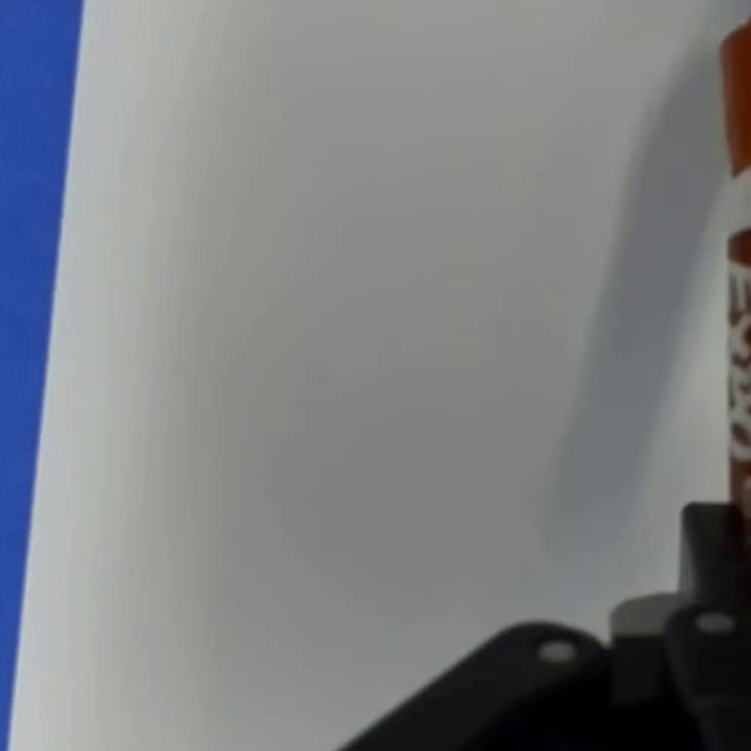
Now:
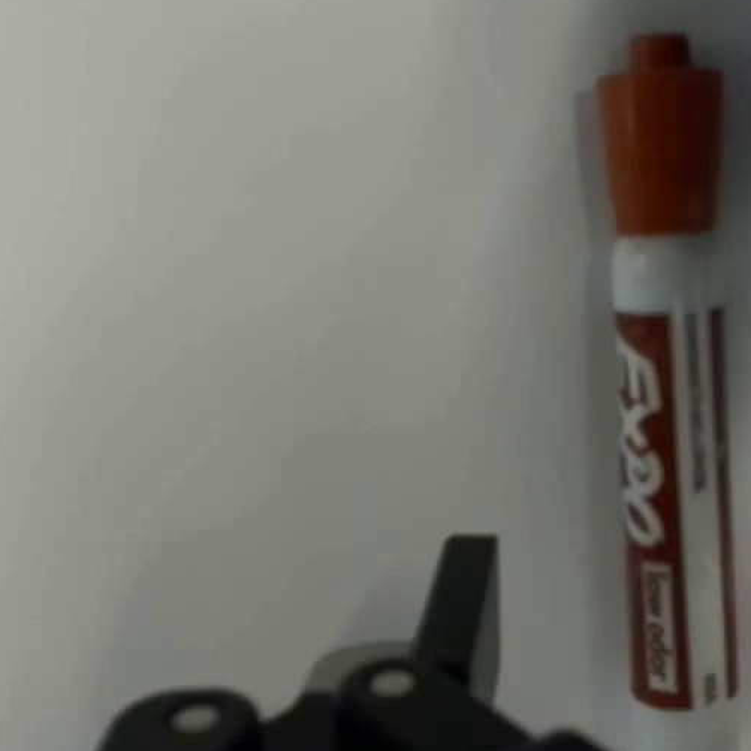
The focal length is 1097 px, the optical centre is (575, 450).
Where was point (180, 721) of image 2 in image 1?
on the gripper
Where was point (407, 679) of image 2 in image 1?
on the gripper
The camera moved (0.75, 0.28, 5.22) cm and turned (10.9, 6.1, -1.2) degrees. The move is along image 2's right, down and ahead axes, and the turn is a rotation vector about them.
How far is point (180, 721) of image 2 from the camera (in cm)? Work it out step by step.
In image 1: it moves with the camera, so can't triangulate
Estimated depth ≈ 10.5 cm
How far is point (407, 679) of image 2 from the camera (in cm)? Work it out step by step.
In image 1: it moves with the camera, so can't triangulate
Estimated depth ≈ 11.5 cm
